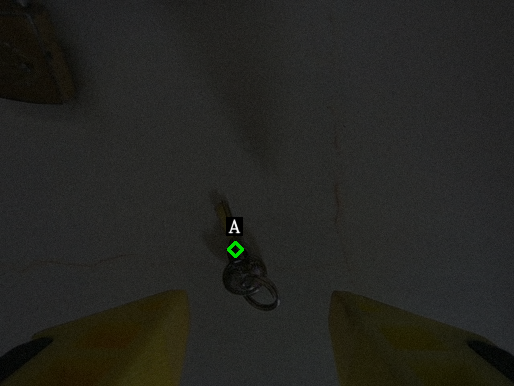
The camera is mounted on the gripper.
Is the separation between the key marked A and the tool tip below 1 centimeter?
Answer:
No
